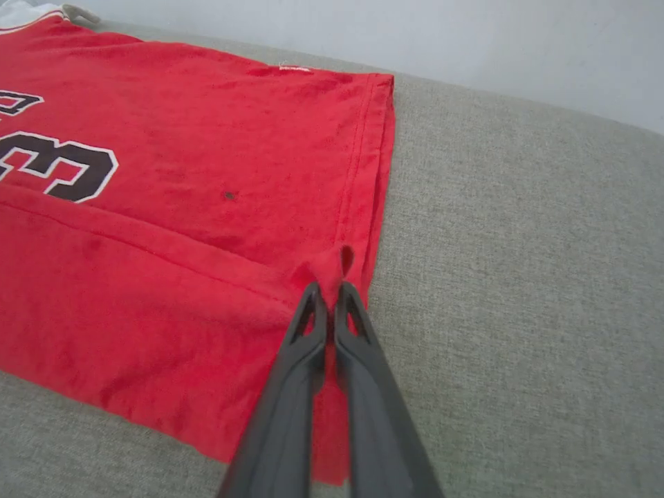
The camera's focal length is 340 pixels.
range to the point at x=52, y=307 (centimetres) ... 13.8
range to the point at x=52, y=149 (centimetres) ... 19.0
range to the point at x=523, y=462 (centimetres) ... 13.6
